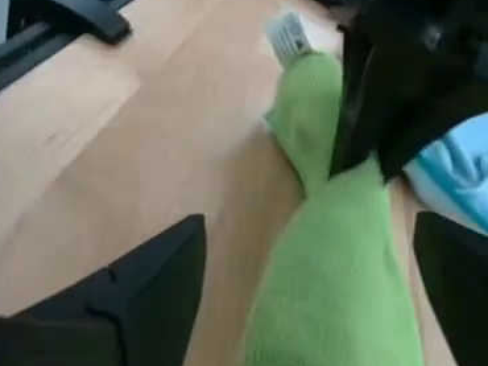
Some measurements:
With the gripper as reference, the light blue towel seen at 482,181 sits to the right.
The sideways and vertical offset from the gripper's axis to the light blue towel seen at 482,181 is 0.144m right and 0.070m down.
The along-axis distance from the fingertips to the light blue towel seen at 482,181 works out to 0.188m.
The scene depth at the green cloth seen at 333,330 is 0.130m.
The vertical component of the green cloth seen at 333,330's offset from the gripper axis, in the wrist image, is 0.040m down.
